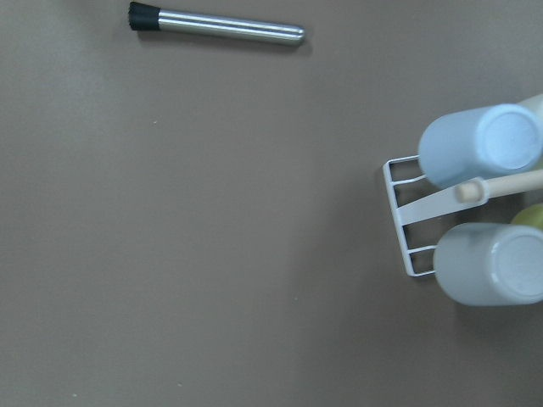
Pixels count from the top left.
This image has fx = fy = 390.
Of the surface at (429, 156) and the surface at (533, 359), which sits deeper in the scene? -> The surface at (533, 359)
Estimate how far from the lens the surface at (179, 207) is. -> Approximately 444mm
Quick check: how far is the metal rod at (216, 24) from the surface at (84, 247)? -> Approximately 295mm
